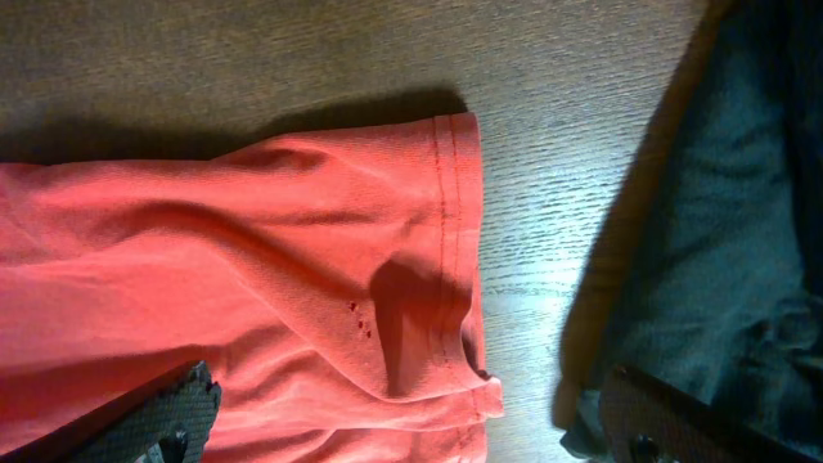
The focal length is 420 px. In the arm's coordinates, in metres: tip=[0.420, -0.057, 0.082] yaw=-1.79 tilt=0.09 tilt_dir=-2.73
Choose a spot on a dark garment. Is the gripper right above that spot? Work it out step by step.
Dark garment: at (715, 322)
Spot straight below the gripper: (397, 220)
Gap right in the image ≈ 0.127 m
Gap up in the image ≈ -0.036 m
Image right, in the arm's axes = (cos(yaw), sin(yaw)) = (cos(-1.79), sin(-1.79)) = (-0.217, -0.976)
Image up, in the arm's axes = (-sin(yaw), cos(yaw)) = (0.976, -0.217)
Move = gap right × image right + gap up × image up = 0.127 × (-0.217, -0.976) + (-0.036) × (0.976, -0.217) = (-0.063, -0.116) m
New position = tip + move = (0.420, -0.057) + (-0.063, -0.116) = (0.357, -0.173) m
Length of the move = √((-0.063)² + (-0.116)²) = 0.132 m
Lined up (within 0.02 m)? 0.132 ≥ 0.02, so no
